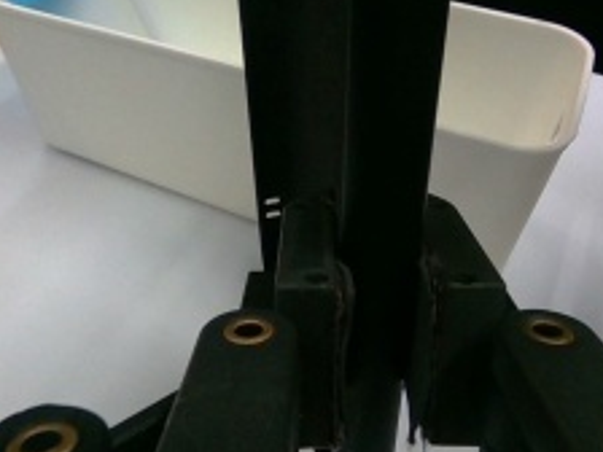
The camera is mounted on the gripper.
<question>Is the distance from the camera to pixel (345, 232) smaller than the distance from the camera to the white bin located at (144, 111)?
[A] Yes
[B] No</question>
<answer>A</answer>
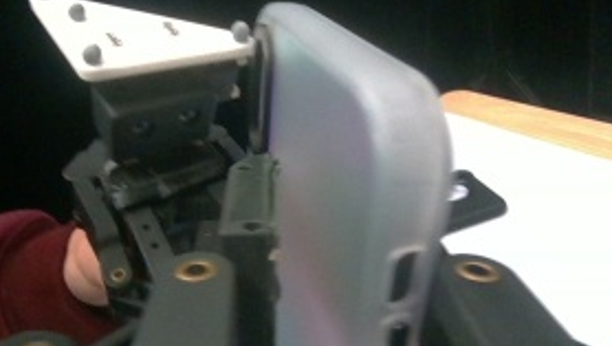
<question>Is the distance from the camera to the case located at (346, 239) smaller than the distance from the camera to pixel (516, 34)?
[A] No
[B] Yes</question>
<answer>B</answer>
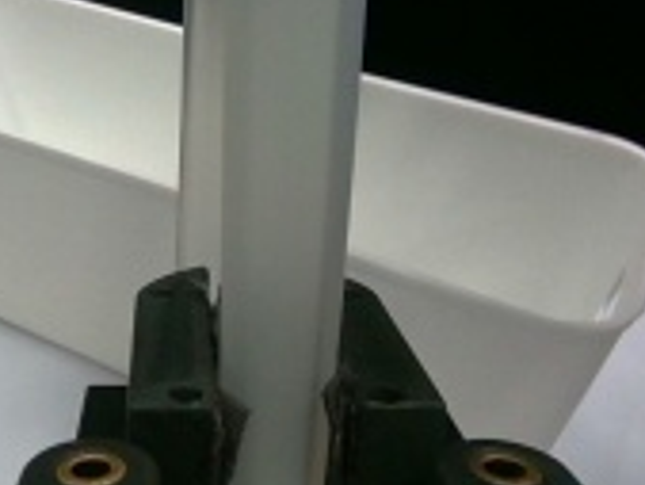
<question>Is the distance from the camera to pixel (585, 158) smaller than the distance from the camera to pixel (249, 284)?
[A] Yes
[B] No</question>
<answer>B</answer>
